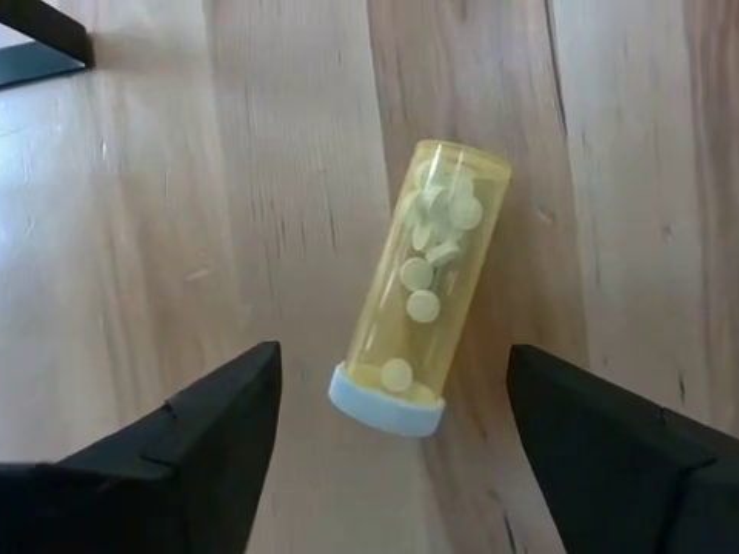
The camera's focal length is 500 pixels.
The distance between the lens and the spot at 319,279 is 13.3 centimeters.
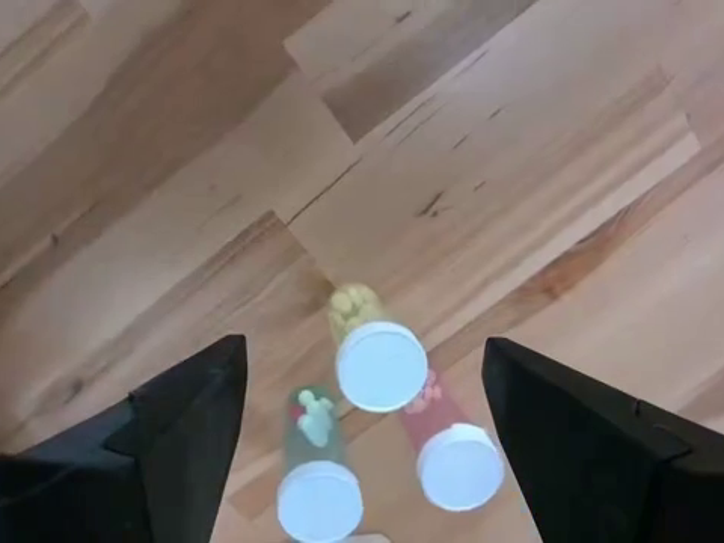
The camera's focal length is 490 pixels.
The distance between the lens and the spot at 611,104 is 20.5 centimeters.
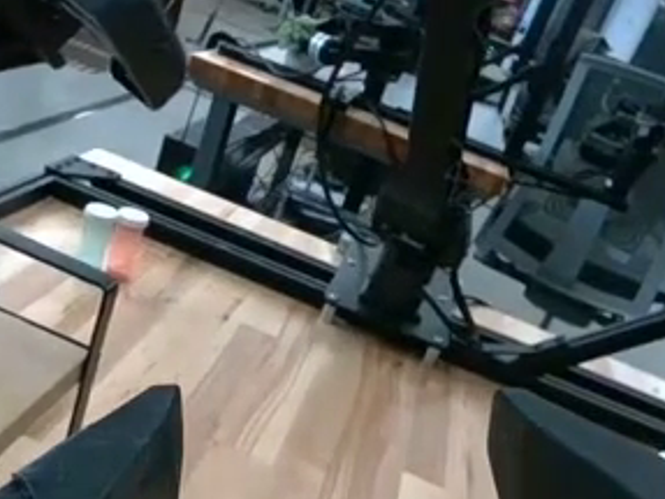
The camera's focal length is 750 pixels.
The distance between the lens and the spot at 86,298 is 60.6 centimeters.
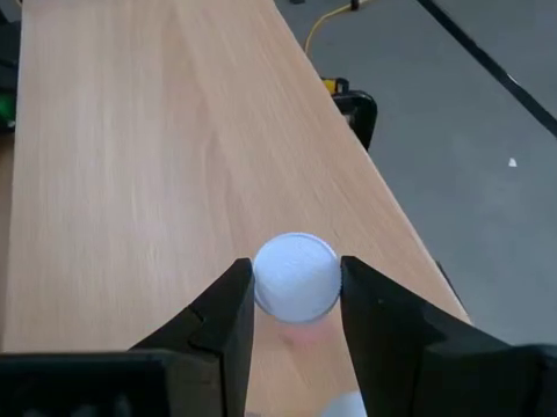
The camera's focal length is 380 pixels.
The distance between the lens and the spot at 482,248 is 125.2 centimeters.
